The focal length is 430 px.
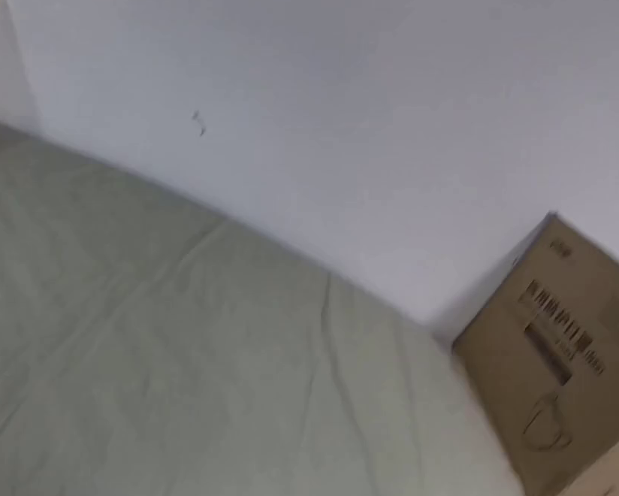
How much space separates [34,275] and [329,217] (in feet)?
2.473

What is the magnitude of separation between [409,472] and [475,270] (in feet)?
2.517

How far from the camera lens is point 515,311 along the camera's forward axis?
1113 millimetres

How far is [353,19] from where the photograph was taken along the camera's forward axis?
91.2cm

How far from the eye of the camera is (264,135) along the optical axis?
3.240ft

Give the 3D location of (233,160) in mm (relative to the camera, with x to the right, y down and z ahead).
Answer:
(-169, -209, 996)

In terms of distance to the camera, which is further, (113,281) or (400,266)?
(400,266)

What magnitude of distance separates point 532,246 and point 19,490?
1.295 meters

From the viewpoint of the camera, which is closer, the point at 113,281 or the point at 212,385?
the point at 212,385

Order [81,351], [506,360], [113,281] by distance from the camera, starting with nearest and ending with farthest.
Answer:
1. [81,351]
2. [113,281]
3. [506,360]

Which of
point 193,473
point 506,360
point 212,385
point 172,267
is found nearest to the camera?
point 193,473

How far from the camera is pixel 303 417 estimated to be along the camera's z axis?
0.509 m

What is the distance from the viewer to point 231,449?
392mm

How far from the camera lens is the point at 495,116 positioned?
3.390 ft

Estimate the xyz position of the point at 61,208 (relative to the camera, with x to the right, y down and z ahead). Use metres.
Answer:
(-0.392, -0.082, 0.618)

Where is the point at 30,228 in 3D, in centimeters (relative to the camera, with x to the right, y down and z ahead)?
(-38.7, -4.6, 51.9)

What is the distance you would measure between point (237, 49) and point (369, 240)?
0.557m

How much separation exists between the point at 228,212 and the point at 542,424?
0.884 meters

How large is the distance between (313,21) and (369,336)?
0.692 meters

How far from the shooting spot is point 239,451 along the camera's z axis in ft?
1.300

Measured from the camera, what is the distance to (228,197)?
40.49 inches

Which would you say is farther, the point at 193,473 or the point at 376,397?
the point at 376,397

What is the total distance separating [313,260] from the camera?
1108 mm
